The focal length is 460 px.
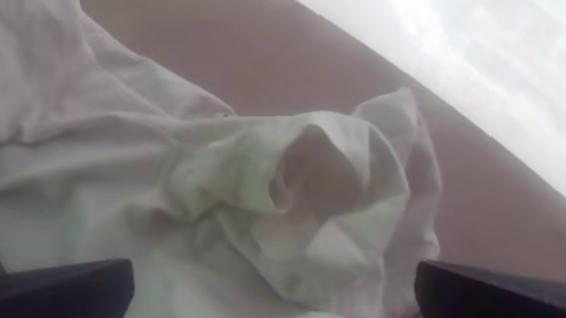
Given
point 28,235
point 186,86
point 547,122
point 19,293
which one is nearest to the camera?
point 19,293

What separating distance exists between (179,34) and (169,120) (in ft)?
0.405

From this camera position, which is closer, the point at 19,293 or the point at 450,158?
the point at 19,293

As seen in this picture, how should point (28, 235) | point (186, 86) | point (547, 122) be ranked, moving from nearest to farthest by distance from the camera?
point (28, 235) → point (186, 86) → point (547, 122)

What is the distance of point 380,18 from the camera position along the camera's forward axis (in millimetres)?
472

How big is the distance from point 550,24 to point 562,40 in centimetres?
2.1

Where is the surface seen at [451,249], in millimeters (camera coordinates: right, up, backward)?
(122, -65, -312)

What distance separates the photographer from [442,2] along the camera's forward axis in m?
0.455

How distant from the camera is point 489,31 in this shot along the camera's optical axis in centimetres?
44.1

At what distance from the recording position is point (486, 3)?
16.74 inches

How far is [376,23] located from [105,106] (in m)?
0.301

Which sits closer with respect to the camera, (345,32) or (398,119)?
(398,119)

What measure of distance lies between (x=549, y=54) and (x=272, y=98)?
296mm

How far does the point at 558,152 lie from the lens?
1.377ft

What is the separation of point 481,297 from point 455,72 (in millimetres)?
415

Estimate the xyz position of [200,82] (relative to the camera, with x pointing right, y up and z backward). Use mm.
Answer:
(-65, 61, -356)

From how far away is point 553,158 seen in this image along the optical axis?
416 mm

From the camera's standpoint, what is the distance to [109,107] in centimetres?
28.8

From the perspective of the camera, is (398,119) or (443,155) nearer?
(398,119)

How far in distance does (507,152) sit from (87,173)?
1.078 feet

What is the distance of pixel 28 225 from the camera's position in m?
0.267

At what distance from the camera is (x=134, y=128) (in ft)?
0.900

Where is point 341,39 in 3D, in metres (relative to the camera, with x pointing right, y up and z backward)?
(0.053, 0.107, -0.401)
